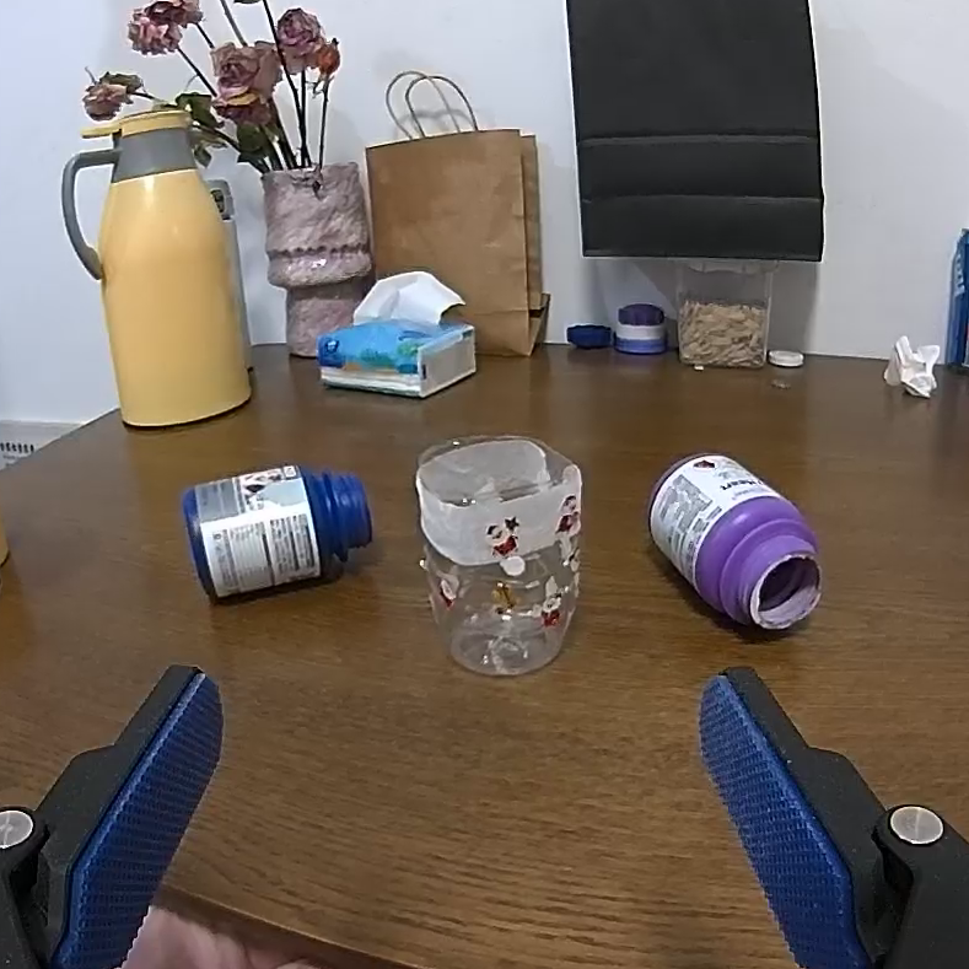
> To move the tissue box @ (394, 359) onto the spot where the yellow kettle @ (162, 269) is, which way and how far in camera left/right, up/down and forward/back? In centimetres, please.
left 21.5cm; up 8.1cm; back 7.0cm
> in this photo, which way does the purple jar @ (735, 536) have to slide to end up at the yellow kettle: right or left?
left
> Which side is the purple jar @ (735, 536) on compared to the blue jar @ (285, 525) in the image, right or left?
right
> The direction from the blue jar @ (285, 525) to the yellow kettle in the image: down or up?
up
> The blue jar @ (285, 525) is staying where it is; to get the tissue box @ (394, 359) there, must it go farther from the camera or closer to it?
closer
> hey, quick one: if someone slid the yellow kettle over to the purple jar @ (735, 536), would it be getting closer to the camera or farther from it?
closer
